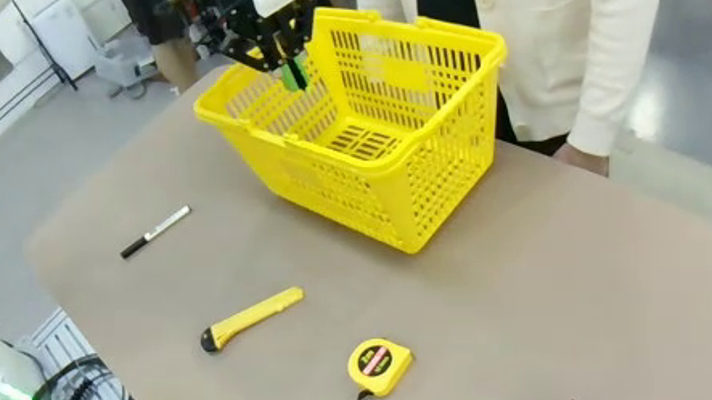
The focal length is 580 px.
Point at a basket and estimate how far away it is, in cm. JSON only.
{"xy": [386, 114], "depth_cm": 86.3}
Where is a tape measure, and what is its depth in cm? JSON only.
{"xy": [380, 362], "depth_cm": 62.4}
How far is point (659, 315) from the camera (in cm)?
56.9
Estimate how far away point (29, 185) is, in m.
3.134
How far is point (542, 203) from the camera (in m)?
0.708
